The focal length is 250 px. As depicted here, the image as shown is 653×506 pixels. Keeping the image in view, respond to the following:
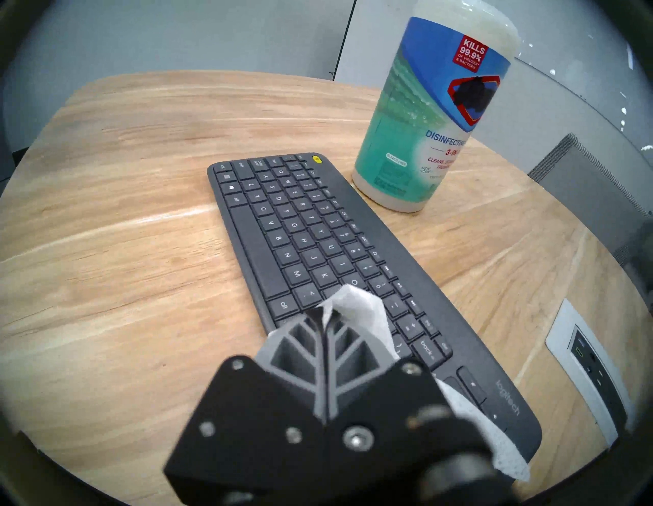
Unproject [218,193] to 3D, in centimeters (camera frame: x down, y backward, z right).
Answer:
(-4.8, -21.8, -9.4)

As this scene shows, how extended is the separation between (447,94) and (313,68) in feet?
6.728

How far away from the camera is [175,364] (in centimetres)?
13.0

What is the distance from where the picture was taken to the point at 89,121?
10.74 inches

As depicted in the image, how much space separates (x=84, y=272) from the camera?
0.483 feet

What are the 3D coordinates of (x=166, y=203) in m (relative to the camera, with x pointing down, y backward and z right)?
(-0.038, -0.210, -0.140)

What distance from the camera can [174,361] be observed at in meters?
0.131

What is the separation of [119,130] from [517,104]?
2.719 m

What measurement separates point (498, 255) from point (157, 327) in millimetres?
360

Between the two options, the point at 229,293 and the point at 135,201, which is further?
the point at 135,201

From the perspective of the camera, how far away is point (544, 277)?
0.294 metres

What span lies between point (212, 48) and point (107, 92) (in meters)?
1.464

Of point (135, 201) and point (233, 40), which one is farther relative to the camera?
point (233, 40)

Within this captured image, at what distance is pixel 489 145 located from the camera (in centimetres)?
213.8

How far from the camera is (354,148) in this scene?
1.280 feet

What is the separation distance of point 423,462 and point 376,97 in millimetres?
836

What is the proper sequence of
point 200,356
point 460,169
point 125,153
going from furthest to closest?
point 460,169
point 125,153
point 200,356

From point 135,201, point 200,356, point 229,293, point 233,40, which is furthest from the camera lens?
point 233,40

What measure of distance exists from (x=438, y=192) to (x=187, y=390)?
0.381 m

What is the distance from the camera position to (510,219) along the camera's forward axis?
0.378 m

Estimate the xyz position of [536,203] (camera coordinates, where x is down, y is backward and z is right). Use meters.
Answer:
(-0.096, -0.486, 0.475)

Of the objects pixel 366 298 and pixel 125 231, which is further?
pixel 125 231

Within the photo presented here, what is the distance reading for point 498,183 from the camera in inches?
18.92
